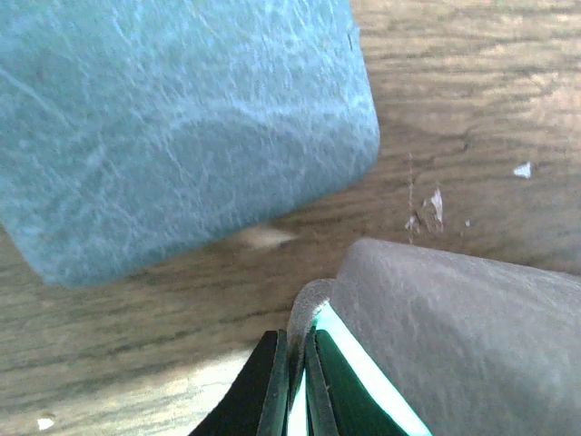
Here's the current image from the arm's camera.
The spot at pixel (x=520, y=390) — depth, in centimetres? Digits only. 8.6
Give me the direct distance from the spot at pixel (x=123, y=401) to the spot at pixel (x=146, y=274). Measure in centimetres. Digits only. 3.7
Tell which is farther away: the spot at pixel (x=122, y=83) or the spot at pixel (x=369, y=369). spot at pixel (x=369, y=369)
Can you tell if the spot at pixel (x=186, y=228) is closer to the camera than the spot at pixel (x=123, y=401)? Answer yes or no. Yes.
